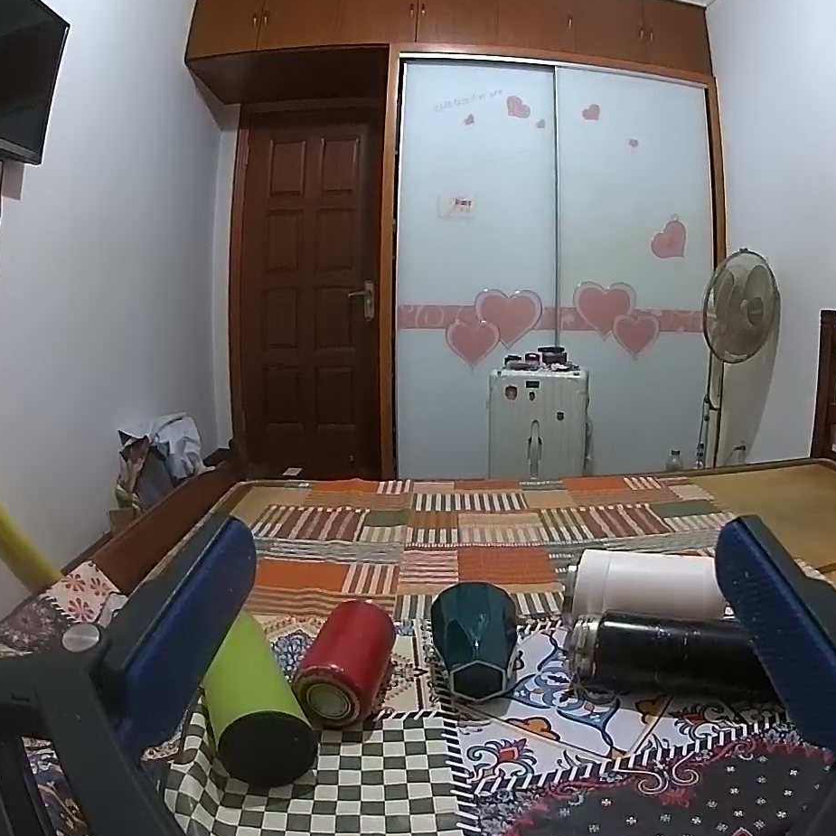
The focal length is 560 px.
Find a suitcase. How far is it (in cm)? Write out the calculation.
Position in the image: (539, 421)
Edge pixels: (489, 423), (587, 423)
Size in pixels = 587 - 489 = 98 px
Real size: about 36.3 cm
Depth = focal length * real size / size in pixels = 560 * 36.3 / 98 = 207.4 cm
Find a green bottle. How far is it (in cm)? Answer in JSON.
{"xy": [257, 692], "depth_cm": 28.1}
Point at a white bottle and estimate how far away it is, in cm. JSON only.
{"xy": [645, 584], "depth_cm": 43.0}
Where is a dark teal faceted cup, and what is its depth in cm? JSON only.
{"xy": [475, 638], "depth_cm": 38.0}
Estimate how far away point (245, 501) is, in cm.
132.7
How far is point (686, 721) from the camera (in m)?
0.329
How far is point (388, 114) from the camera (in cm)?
221.9
